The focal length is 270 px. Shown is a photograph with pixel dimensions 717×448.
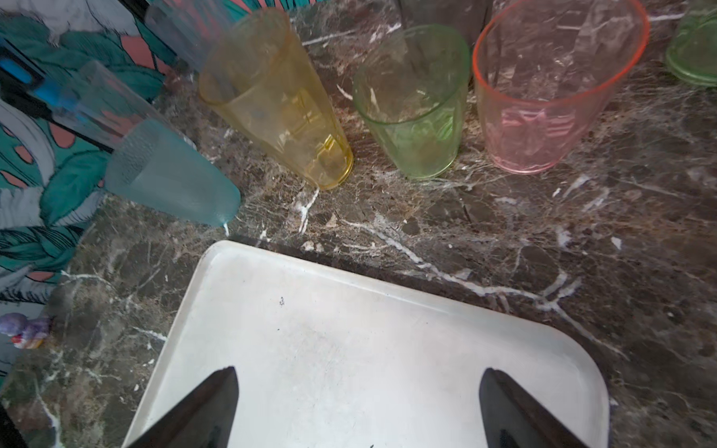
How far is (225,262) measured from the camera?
0.321 metres

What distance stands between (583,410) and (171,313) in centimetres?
41.1

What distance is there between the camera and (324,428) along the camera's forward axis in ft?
0.707

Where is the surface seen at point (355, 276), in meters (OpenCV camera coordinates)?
(-0.003, 0.044, 0.241)

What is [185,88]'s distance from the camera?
0.530 metres

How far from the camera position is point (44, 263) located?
1.618 feet

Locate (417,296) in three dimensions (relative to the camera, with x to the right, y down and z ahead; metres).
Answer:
(0.048, 0.055, 0.216)

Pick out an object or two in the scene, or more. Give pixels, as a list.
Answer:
- short green glass (411,103)

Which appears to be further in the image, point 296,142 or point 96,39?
point 96,39

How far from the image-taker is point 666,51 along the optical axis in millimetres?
220

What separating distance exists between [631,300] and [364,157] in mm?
241

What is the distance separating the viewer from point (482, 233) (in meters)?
0.225

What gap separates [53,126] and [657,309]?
83.3 cm

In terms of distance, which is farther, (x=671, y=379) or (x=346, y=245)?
(x=346, y=245)

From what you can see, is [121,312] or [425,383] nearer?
[425,383]

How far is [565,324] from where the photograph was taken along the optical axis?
184mm

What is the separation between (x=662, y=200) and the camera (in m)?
0.188

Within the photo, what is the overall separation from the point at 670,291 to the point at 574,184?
3.34 inches
